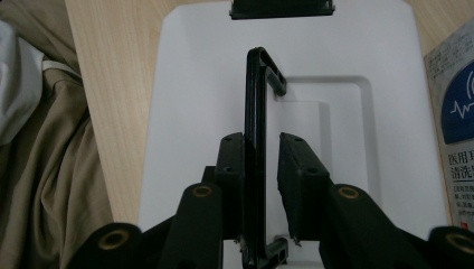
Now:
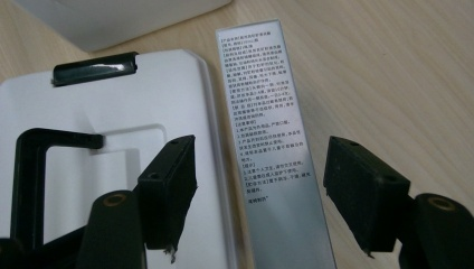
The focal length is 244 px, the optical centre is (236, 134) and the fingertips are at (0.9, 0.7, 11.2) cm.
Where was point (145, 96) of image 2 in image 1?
[345, 43]
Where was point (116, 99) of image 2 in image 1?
[308, 41]
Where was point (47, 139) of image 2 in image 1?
[264, 66]
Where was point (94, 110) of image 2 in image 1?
[281, 51]
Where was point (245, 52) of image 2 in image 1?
out of view
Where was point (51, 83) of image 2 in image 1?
[229, 15]
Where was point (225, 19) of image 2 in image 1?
out of view
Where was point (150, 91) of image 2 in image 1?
[350, 37]
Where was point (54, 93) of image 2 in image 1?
[232, 27]
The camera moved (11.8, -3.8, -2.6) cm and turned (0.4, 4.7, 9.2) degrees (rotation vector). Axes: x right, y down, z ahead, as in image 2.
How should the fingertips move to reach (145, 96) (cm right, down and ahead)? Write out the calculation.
Match in image 1: (345, 43)
Lens distortion: small
With the camera's turn undone = (345, 43) rotated by (-0.4, -4.7, -9.2) degrees = (307, 33)
Parallax in x = 307 - 145 = 162 px
Pixels from centre = 307 - 236 = 71 px
Depth = (focal length * move right - pixels from centre * move ahead) / parallax = (244 * 11.8 - 71 * (-2.6)) / 162 = (2879.2 - (-184.6)) / 162 = 3063.8 / 162 = 18.9 cm
Right of the camera = (x - centre x) * depth / focal length = (145 - 236) * 18.9 / 244 = -7.0 cm
Down from the camera = (y - centre y) * depth / focal length = (96 - 134) * 18.9 / 244 = -2.9 cm
From the fingertips = (right, down, depth) - fingertips = (-7.0, -2.9, 18.9) - (0.9, 0.7, 11.2) = (-7.9, -3.6, 7.7) cm
Is that point where the fingertips would close? no
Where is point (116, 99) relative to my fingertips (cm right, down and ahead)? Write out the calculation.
Match in image 1: (308, 41)
Lens distortion: small
With the camera's turn undone = (308, 41) rotated by (-0.4, -4.7, -9.2) degrees = (271, 36)
Parallax in x = 271 - 116 = 155 px
Pixels from centre = 271 - 236 = 35 px
Depth = (focal length * move right - pixels from centre * move ahead) / parallax = (244 * 11.8 - 35 * (-2.6)) / 155 = (2879.2 - (-91)) / 155 = 2970.2 / 155 = 19.2 cm
Right of the camera = (x - centre x) * depth / focal length = (116 - 236) * 19.2 / 244 = -9.4 cm
Down from the camera = (y - centre y) * depth / focal length = (99 - 134) * 19.2 / 244 = -2.8 cm
From the fingertips = (right, down, depth) - fingertips = (-9.4, -2.8, 19.2) - (0.9, 0.7, 11.2) = (-10.3, -3.5, 8.0) cm
Is that point where the fingertips would close? no
